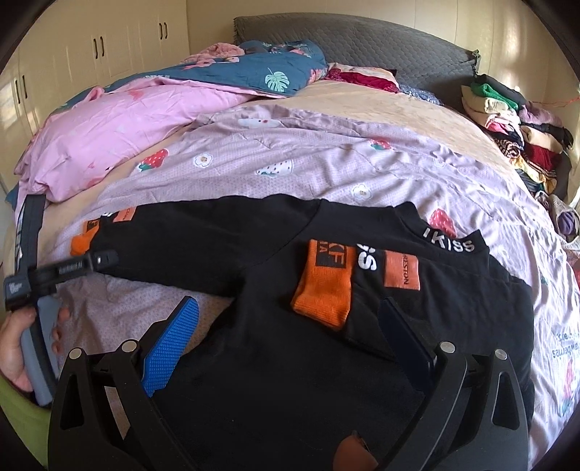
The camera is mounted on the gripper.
Query: Is the lilac bedspread seen at (290, 166) less than 80cm from the camera? Format: JSON
Result: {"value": true}
Query: What depth would a depth sensor at the camera report for pixel (364, 414)? Report lengths in cm. Format: JSON
Result: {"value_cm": 12.7}
